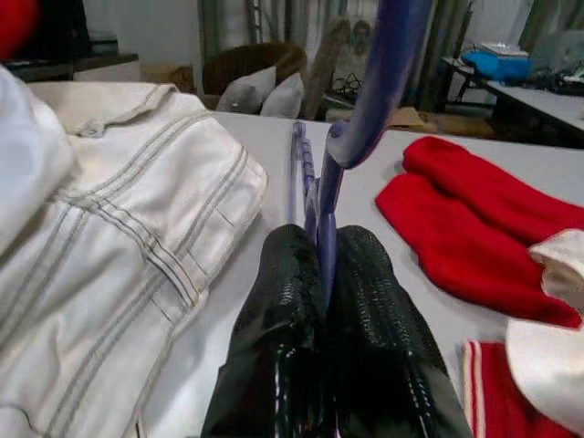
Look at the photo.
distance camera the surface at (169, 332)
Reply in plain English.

In camera coordinates, the surface at (169, 332) has a depth of 20.6 cm.

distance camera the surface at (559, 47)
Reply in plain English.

In camera coordinates, the surface at (559, 47) has a depth of 121.3 cm.

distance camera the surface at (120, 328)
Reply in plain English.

In camera coordinates, the surface at (120, 328) has a depth of 17.7 cm.

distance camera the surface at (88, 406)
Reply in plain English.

In camera coordinates, the surface at (88, 406) has a depth of 16.4 cm.

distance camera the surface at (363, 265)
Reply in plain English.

In camera coordinates, the surface at (363, 265) has a depth of 7.4 cm.

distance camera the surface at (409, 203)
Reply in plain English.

In camera coordinates, the surface at (409, 203) has a depth of 38.4 cm.

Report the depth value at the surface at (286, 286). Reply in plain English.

The depth of the surface at (286, 286) is 6.7 cm.

